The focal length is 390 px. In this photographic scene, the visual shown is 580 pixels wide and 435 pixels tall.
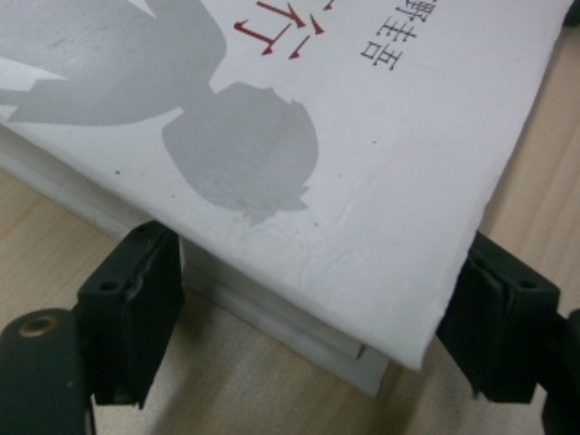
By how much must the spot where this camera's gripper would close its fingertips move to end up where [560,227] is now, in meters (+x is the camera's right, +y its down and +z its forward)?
(0.079, -0.005, 0.009)

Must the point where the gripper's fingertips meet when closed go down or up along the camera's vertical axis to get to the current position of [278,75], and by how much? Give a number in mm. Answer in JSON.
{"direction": "up", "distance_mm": 39}

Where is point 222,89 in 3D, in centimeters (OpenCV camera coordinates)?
(-1.5, -2.7, 8.3)

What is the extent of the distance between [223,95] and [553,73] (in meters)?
0.132

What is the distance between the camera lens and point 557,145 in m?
0.136

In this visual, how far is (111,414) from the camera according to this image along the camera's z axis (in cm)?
8.9

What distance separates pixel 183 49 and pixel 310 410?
93 millimetres

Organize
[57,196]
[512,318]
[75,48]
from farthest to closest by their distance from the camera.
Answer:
[57,196], [75,48], [512,318]

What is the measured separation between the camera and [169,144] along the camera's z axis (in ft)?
0.245

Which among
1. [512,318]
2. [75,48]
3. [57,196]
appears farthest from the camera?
[57,196]

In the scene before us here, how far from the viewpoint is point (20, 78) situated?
0.081m

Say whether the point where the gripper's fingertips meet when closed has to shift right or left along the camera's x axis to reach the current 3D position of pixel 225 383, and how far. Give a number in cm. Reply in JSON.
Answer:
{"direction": "left", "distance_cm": 1.8}

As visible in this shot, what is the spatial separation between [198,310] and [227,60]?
62 millimetres

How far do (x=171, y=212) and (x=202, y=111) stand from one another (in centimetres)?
2.3

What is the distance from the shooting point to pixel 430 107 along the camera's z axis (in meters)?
0.085

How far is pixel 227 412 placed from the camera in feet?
0.324

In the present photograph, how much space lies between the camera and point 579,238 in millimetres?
121

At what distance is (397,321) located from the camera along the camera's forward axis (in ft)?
0.201

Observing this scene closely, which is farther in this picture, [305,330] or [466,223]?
[305,330]

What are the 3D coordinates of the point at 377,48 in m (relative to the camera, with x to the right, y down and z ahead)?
(0.020, -0.040, 0.094)

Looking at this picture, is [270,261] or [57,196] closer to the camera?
[270,261]

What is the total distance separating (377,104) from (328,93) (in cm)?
1.1

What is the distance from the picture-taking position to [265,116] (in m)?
0.080

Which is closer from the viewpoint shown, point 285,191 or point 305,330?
point 285,191

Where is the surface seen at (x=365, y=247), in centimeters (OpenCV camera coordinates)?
(1.2, 0.5, 6.7)

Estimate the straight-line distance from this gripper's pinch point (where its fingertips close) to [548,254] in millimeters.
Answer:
74

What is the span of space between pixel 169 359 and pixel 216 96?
0.070 metres
